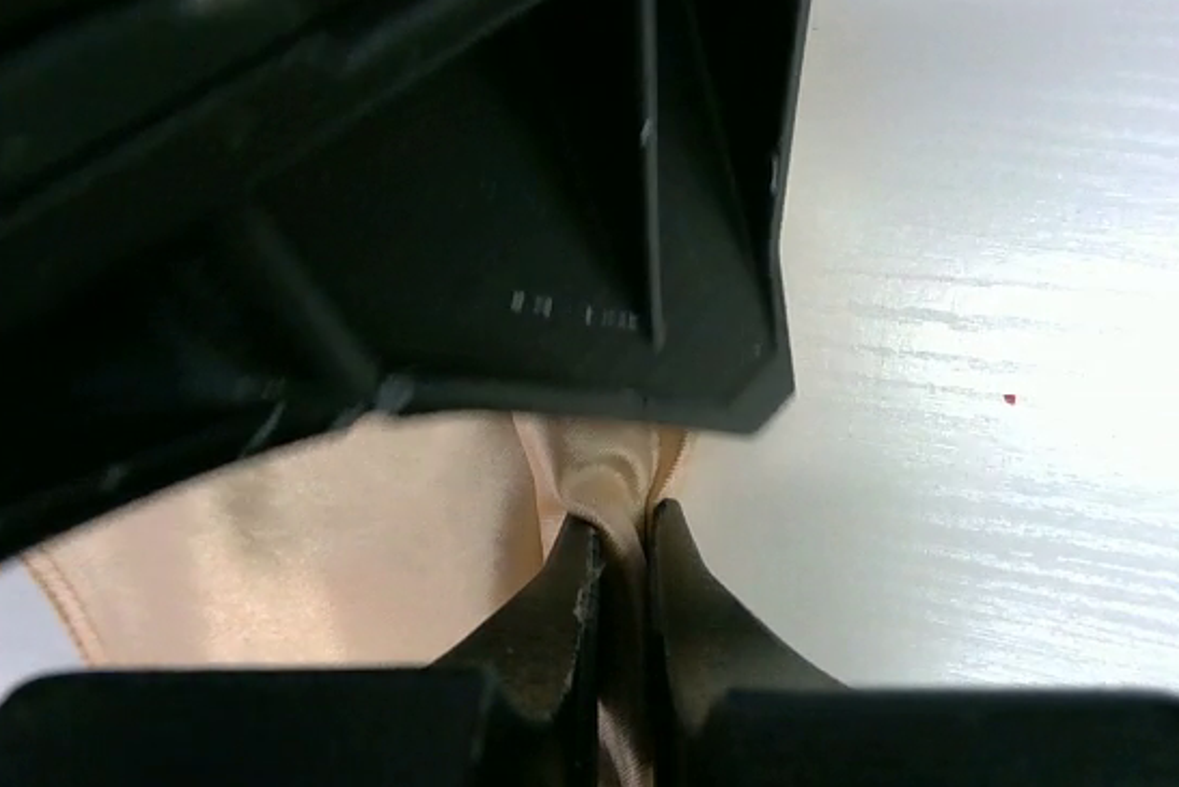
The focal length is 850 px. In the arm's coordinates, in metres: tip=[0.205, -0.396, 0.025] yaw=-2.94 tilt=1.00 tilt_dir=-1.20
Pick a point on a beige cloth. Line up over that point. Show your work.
Beige cloth: pixel (361, 546)
Where the gripper would land: (647, 518)
Gap right in the image: about -0.062 m
Gap up in the image: about -0.006 m
Image right, in the arm's axes = (cos(yaw), sin(yaw)) = (cos(-2.94), sin(-2.94)) = (-0.980, -0.200)
Image up, in the arm's axes = (-sin(yaw), cos(yaw)) = (0.200, -0.980)
Move = gap right * image right + gap up * image up = -0.062 * (-0.980, -0.200) + (-0.006) * (0.200, -0.980) = (0.060, 0.018) m
Goal = tip + move = (0.205, -0.396) + (0.060, 0.018) = (0.265, -0.378) m
Distance to move = sqrt(0.060^2 + 0.018^2) = 0.063 m
Already lined up (within 0.02 m)? 0.063 >= 0.02, so no
